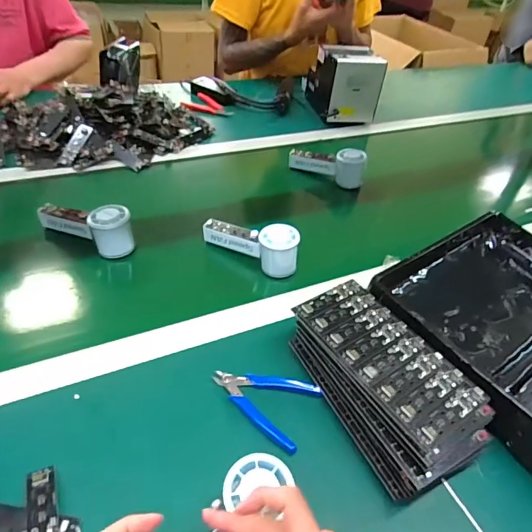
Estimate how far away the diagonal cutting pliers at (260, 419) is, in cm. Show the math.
Edge pixels: (216, 371), (293, 454)
True size parallel to the image plane ≈ 12.4 cm
Apparent size = √((293 - 216)² + (454 - 371)²) = 113 px
Focal length ≈ 420 px
Distance = focal length · true size / apparent size = 420 · 12.4 / 113 = 46.1 cm
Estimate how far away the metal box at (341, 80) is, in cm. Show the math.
Edge pixels: (305, 84), (383, 84)
True size parallel to the image plane ≈ 19.7 cm
Apparent size = 383 - 305 = 78 px
Distance = focal length · true size / apparent size = 420 · 19.7 / 78 = 106.1 cm
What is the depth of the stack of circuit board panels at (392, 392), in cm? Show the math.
Edge pixels: (333, 287), (456, 472)
True size parallel to the image plane ≈ 24.2 cm
Apparent size = √((456 - 333)² + (472 - 287)²) = 222 px
Distance = focal length · true size / apparent size = 420 · 24.2 / 222 = 45.8 cm
